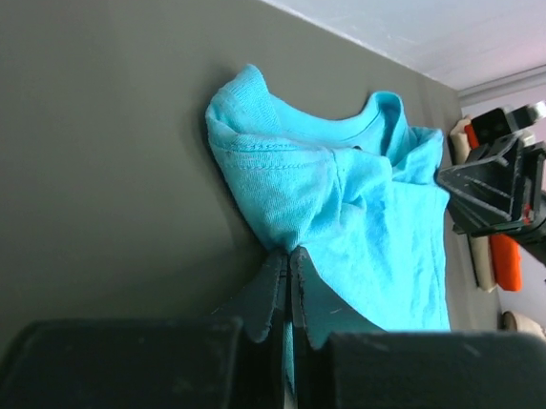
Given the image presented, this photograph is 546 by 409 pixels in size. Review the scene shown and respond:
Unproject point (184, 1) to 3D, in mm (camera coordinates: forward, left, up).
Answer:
(134, 32, 73)

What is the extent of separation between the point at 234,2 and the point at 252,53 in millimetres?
22

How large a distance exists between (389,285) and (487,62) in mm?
407

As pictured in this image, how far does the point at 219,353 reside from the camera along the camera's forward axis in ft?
0.11

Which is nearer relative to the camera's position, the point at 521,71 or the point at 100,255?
the point at 100,255

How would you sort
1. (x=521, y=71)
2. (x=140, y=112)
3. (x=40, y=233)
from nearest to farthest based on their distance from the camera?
(x=40, y=233) → (x=140, y=112) → (x=521, y=71)

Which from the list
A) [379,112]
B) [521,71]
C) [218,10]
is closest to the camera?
[218,10]

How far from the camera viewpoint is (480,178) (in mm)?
344

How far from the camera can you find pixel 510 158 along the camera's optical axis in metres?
0.36

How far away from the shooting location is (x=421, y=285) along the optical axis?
25.6 centimetres

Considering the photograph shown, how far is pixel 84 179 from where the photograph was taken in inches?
3.74

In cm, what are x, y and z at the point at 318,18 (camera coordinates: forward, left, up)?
(21.5, -2.6, 10.8)

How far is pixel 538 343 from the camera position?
0.03m

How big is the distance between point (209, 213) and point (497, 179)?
333mm

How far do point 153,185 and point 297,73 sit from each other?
11.4cm

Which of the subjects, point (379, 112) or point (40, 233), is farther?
point (379, 112)

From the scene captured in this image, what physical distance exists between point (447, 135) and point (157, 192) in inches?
20.28

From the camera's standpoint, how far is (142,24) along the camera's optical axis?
0.385ft

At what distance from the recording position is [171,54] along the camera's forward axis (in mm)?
125

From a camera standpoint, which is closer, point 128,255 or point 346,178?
point 128,255

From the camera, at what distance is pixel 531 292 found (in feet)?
2.28

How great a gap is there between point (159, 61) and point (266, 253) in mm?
79

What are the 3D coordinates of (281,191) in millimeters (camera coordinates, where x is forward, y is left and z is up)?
(134, -3, 5)
